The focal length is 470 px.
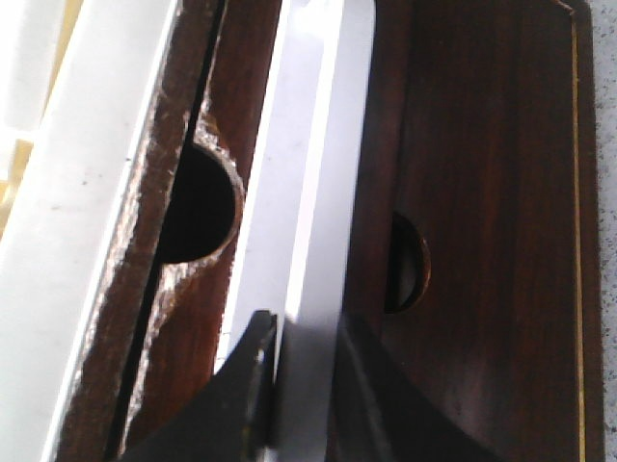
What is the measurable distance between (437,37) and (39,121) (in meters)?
0.158

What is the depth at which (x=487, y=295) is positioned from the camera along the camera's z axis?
191mm

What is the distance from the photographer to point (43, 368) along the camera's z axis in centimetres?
12.9

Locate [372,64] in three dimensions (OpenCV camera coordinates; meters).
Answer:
(0.024, -0.055, 0.177)

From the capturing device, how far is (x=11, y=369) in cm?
12.5

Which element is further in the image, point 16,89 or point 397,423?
point 16,89

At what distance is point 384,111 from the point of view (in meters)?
0.176

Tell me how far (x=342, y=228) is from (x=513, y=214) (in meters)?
0.124

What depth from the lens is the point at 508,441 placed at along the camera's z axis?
0.185 meters

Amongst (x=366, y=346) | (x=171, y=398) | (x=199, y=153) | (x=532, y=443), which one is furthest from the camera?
(x=532, y=443)

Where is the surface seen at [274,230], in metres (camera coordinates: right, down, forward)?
(-0.010, 0.005, 0.134)

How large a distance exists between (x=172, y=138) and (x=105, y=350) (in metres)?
0.067

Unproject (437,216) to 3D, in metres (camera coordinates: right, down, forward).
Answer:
(0.051, 0.002, 0.189)

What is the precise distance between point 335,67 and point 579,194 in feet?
0.524

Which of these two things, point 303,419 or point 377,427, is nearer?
point 377,427

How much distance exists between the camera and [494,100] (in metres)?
0.213

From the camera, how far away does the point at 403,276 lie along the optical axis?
0.184 meters

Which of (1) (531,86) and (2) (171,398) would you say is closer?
(2) (171,398)

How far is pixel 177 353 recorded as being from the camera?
13.8 cm

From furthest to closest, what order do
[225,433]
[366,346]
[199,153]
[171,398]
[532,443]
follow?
[532,443]
[199,153]
[171,398]
[366,346]
[225,433]

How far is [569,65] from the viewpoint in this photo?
0.238m

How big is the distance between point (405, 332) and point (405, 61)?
104 millimetres

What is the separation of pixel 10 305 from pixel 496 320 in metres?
0.168
